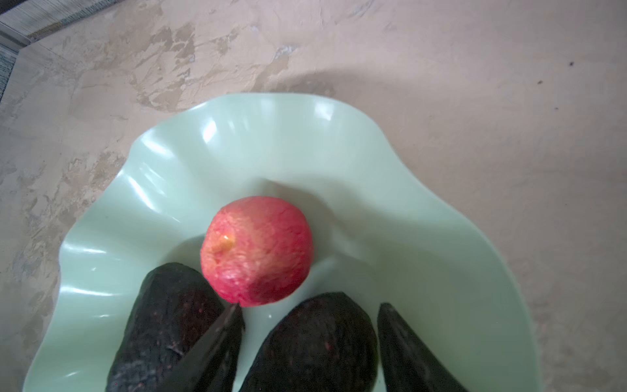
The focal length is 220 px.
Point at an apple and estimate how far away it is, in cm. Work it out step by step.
Position in the image: (258, 245)
Edge pixels: (200, 257), (312, 244)
Apparent size = √((312 − 200)² + (257 − 244)²) = 113 px
Actual size ≈ 5.9 cm
Depth = focal length × actual size ÷ apparent size = 220 × 5.9 ÷ 113 = 11.5 cm
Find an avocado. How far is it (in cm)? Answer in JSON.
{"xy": [316, 354], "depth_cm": 9.0}
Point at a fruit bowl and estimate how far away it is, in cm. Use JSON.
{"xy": [295, 147], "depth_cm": 12.1}
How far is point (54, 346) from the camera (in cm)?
12.7
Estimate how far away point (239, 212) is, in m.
0.11
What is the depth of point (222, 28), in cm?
23.1
